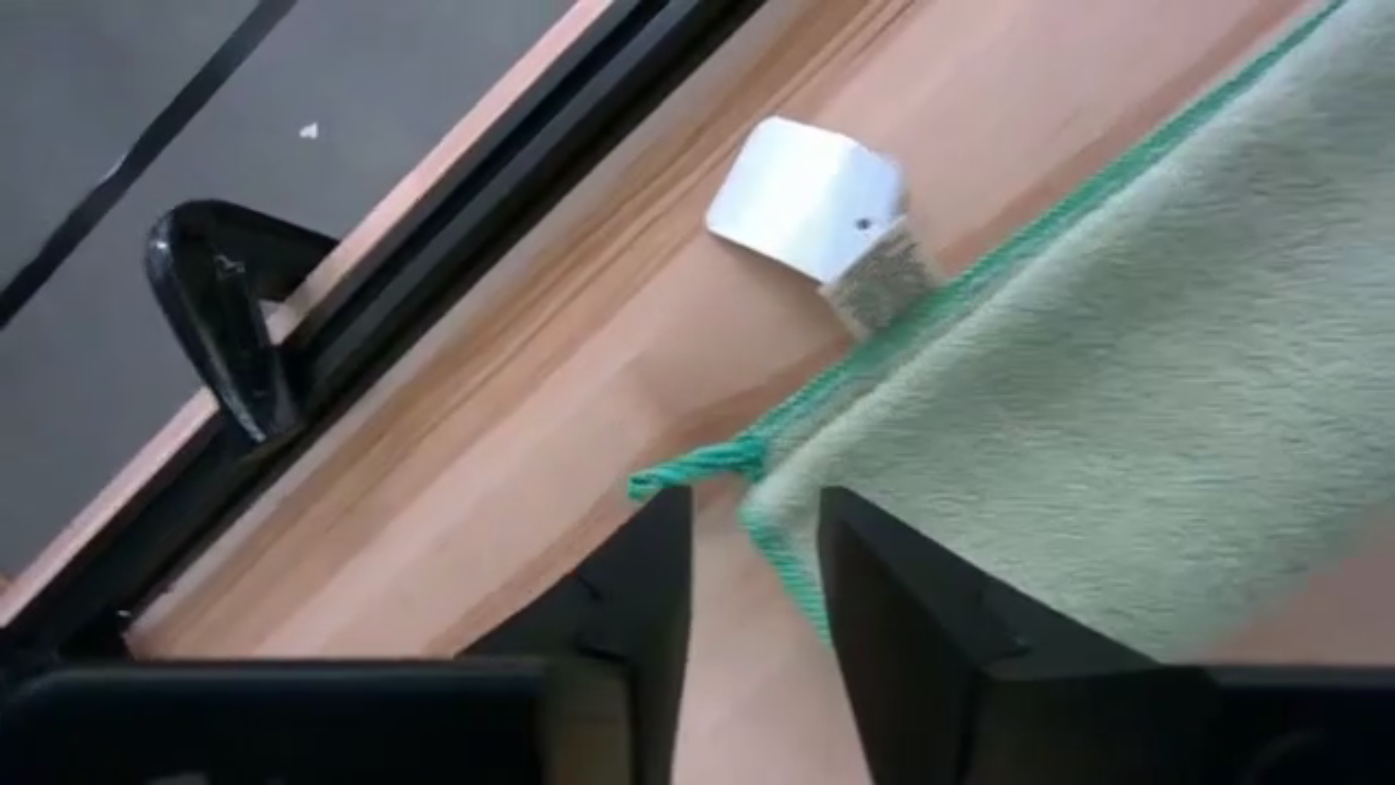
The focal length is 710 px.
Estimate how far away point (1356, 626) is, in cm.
14.1
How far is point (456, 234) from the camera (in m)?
0.190
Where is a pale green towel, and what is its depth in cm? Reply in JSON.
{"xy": [1117, 415], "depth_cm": 15.6}
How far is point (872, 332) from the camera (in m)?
0.171
